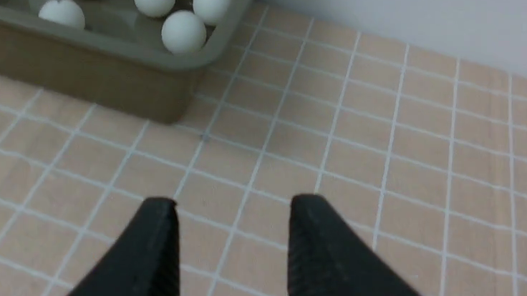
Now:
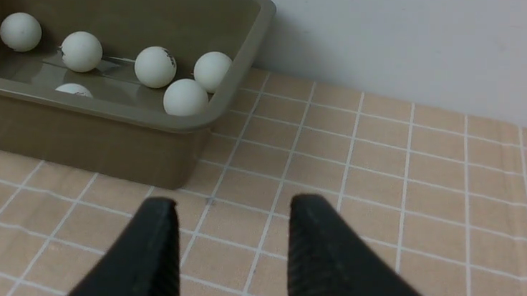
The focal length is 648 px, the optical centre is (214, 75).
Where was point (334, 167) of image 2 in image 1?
[326, 108]
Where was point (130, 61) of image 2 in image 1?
out of view
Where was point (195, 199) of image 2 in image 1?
[189, 135]
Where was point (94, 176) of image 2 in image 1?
[92, 107]
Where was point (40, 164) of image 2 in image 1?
[39, 91]
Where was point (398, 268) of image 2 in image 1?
[379, 211]
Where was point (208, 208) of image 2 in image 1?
[201, 145]
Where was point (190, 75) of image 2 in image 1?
[189, 6]
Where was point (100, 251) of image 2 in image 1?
[97, 182]
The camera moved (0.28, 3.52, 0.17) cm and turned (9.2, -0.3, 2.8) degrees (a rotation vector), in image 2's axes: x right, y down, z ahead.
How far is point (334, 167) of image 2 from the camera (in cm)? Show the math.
In image 1: (326, 108)
Lens distortion: small
Corrected for the turn = (326, 108) rotated by (-9.2, 0.3, -2.8) degrees = (336, 208)
Disparity in y = 208 - 167 = 41 px
Pixels from centre = 208 - 75 = 133 px
Depth = (focal length * move down - pixels from centre * move ahead) / disparity = (648 * 3.52 - 133 * 0.17) / 41 = (2280.96 - 22.61) / 41 = 2258.35 / 41 = 55.1 cm
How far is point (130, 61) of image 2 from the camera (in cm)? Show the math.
In image 1: out of view, so can't triangulate
Depth by eye ~ 66.8 cm
